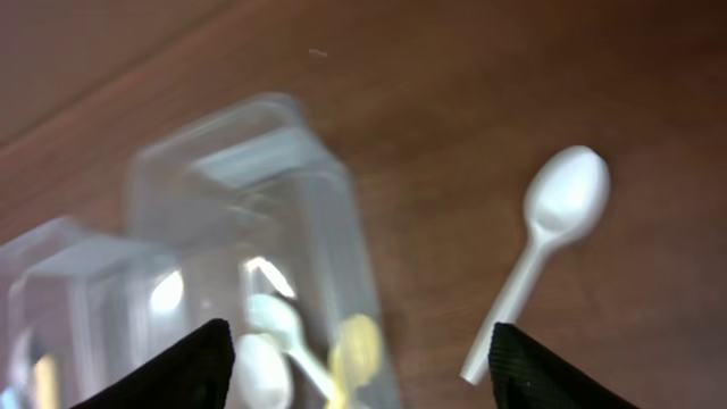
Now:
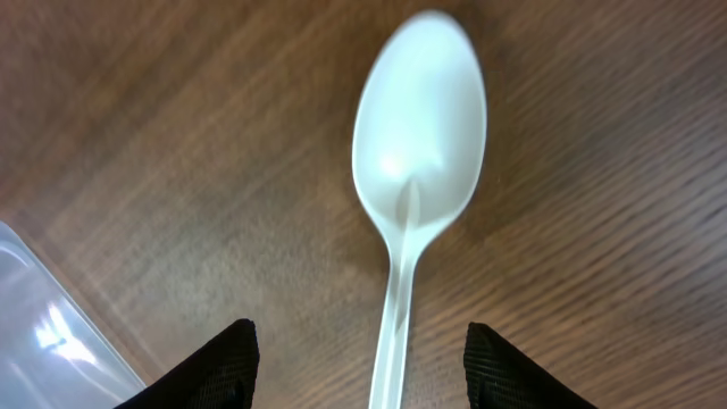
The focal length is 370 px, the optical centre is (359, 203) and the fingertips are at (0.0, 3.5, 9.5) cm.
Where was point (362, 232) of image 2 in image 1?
[517, 224]
